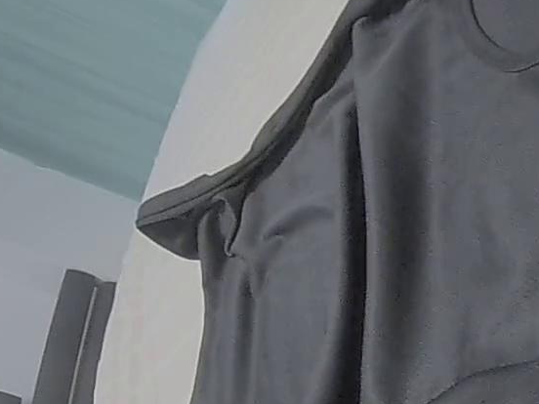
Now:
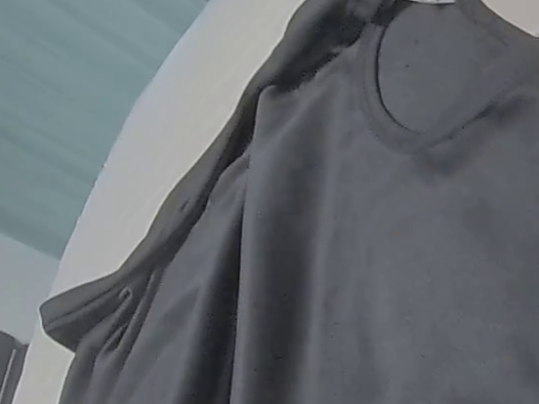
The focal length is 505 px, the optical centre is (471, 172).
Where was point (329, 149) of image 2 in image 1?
[432, 72]
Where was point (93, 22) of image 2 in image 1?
out of view
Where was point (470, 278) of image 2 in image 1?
out of view
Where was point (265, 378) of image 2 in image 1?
[393, 271]
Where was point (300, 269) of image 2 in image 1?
[416, 178]
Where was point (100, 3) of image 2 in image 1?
out of view
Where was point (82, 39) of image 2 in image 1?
out of view
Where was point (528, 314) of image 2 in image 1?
out of view
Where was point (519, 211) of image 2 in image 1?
out of view
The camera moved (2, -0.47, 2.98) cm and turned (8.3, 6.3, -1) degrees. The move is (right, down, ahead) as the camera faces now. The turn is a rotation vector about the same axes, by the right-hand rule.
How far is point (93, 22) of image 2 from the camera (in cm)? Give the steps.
Match in image 1: out of view, so can't triangulate
Depth by eye ~ 145.5 cm
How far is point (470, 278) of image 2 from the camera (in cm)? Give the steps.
Match in image 1: out of view, so can't triangulate
Depth by eye ~ 14.8 cm
